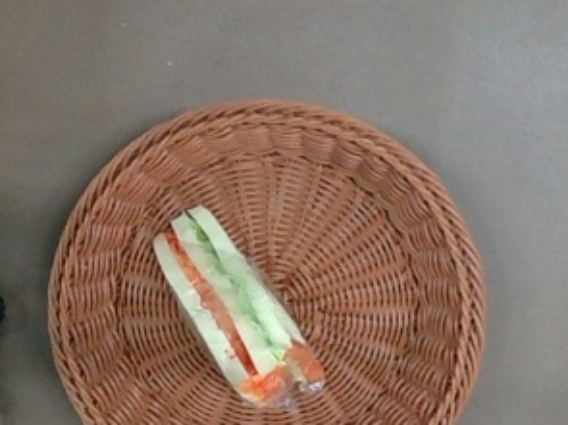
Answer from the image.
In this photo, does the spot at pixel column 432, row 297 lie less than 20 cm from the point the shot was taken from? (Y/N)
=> N
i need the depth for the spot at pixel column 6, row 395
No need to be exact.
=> 56 cm
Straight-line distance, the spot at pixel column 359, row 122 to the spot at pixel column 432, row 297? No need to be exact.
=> 14 cm
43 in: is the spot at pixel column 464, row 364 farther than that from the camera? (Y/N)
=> N
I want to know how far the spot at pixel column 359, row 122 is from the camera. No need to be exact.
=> 49 cm
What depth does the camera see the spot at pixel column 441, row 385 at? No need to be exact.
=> 51 cm
